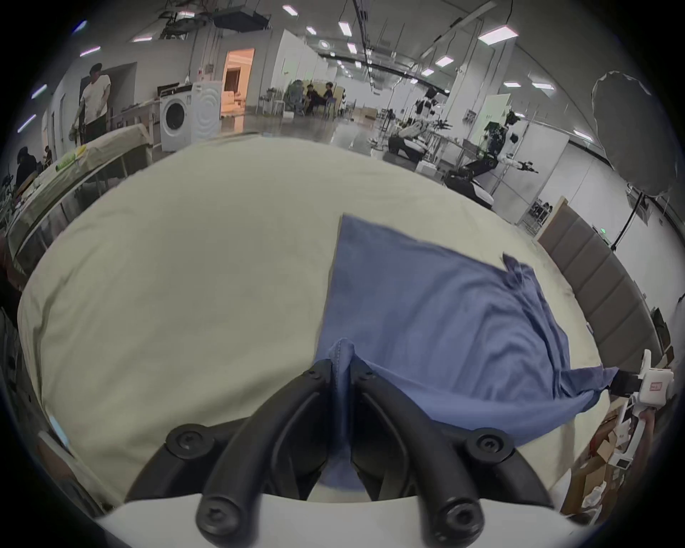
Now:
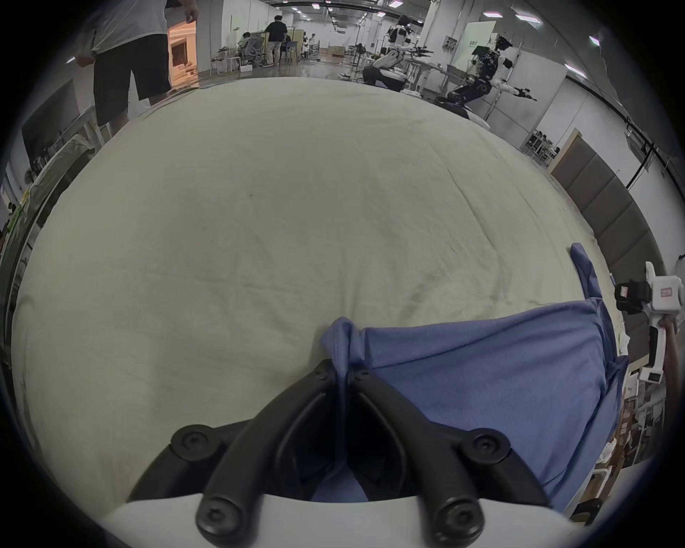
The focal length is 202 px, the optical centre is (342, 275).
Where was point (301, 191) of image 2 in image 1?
[336, 235]
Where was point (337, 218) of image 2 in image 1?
[351, 249]
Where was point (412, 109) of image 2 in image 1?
[413, 190]
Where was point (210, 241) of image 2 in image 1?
[295, 244]
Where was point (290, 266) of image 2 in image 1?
[330, 261]
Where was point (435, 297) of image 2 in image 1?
[389, 285]
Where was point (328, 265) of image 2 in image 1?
[345, 264]
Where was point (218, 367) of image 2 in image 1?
[296, 285]
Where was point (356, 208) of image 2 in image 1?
[360, 246]
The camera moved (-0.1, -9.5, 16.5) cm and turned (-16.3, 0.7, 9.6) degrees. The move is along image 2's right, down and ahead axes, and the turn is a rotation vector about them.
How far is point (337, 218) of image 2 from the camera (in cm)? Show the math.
Match in image 1: (351, 249)
Lens distortion: small
With the camera's turn undone = (351, 249) rotated by (16.3, -0.7, -9.6) degrees = (339, 186)
Disparity in y = 186 - 218 = -32 px
Pixels from centre = 186 - 275 = -89 px
Depth = (focal length * move down - pixels from centre * move ahead) / disparity = (202 * (-9.5) - (-89) * 16.5) / (-32) = (-1919 - (-1468.5)) / (-32) = -450.5 / (-32) = 14.1 cm
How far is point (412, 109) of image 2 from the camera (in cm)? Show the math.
Match in image 1: (413, 190)
Lens distortion: too large to triangulate
Depth by eye ~ 38.4 cm
